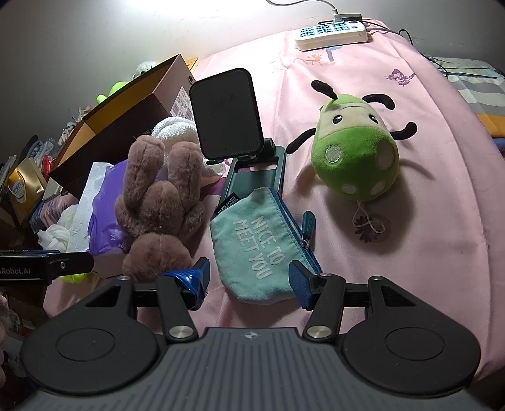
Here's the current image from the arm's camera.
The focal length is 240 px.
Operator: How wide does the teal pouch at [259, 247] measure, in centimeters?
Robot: 8.3 cm.
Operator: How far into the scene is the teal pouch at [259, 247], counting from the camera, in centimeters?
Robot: 20.6 cm.
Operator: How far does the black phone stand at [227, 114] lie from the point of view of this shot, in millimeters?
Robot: 214 mm.
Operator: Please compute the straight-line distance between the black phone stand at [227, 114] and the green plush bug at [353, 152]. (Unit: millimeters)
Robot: 121 mm.
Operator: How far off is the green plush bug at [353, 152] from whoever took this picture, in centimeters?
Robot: 16.4 cm.
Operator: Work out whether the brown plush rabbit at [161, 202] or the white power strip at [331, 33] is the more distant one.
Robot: The white power strip.
